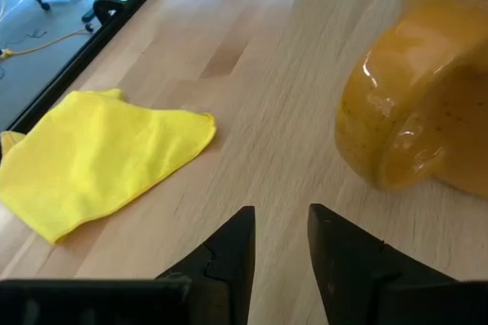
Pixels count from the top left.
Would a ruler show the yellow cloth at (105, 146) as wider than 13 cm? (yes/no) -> Yes
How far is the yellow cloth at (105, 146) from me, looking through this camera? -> 15.6 in
